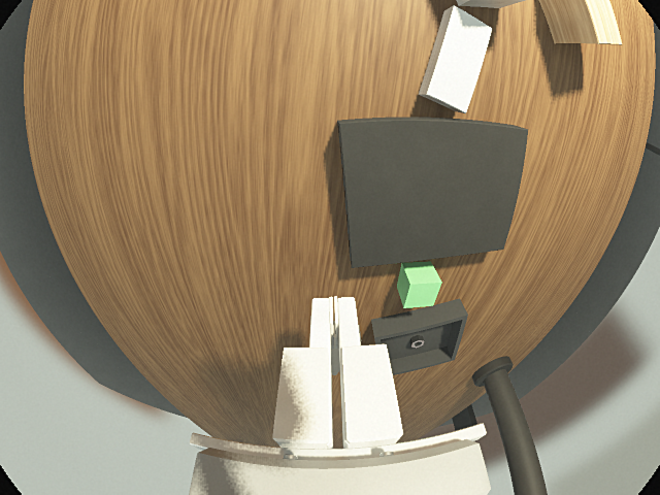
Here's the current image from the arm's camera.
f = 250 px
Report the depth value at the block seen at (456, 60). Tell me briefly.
I'd say 11.0 cm.
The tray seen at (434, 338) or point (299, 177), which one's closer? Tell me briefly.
Point (299, 177) is nearer the lens.
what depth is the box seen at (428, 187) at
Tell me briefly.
Roughly 15.8 cm.
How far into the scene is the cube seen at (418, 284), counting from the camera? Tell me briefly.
About 19.6 cm from the camera.
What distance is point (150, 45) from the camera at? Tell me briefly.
10.4 cm.
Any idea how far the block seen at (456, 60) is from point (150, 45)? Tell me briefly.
roughly 21.8 cm
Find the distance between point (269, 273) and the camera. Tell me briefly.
Maybe 22.5 cm.
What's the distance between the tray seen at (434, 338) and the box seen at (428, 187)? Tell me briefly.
Approximately 22.2 cm.
